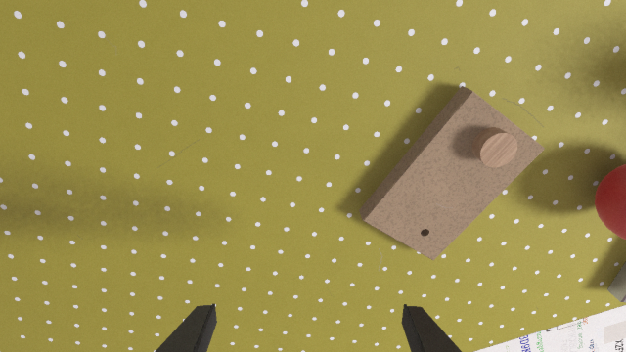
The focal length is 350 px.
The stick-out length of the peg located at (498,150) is 0.8 cm.
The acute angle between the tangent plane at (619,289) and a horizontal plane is 90°.
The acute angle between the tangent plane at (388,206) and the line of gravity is 90°.
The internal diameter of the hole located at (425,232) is 0.5 cm.
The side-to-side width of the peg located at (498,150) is 1.7 cm.
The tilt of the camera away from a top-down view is 26°.
